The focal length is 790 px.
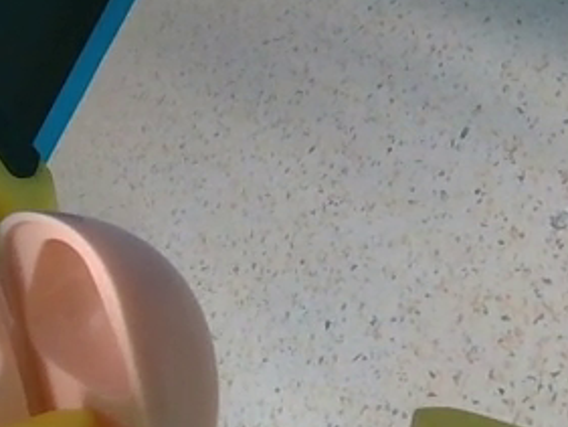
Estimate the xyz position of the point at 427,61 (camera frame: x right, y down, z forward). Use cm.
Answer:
(6.8, -7.2, 37.5)

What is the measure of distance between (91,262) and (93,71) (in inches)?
25.04

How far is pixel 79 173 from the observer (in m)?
0.613

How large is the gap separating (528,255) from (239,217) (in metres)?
0.182

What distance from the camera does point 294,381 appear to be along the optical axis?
37.1 cm

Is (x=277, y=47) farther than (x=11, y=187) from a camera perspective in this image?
Yes

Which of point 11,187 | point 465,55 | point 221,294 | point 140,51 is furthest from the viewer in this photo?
point 140,51

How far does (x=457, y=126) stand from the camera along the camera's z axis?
0.348 metres

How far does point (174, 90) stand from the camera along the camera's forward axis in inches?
21.53

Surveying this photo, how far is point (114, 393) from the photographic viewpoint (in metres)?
0.084

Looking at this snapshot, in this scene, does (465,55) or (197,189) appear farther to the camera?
(197,189)

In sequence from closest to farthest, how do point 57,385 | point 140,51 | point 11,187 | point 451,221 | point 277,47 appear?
point 57,385, point 11,187, point 451,221, point 277,47, point 140,51

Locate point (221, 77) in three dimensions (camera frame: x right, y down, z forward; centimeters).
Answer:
(-4.1, -8.8, 50.6)

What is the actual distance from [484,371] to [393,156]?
11.2 centimetres

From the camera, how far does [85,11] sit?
71.3cm

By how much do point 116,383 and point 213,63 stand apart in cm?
45.2

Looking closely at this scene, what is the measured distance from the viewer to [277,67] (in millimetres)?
463

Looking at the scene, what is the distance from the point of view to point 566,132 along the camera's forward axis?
308 mm

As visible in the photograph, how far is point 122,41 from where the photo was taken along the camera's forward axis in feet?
2.094

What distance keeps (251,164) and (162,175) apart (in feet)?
0.304

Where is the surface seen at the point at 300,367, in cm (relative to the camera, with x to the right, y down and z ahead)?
(0.7, 7.0, 37.0)

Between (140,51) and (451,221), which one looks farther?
(140,51)

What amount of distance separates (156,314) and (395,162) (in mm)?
295
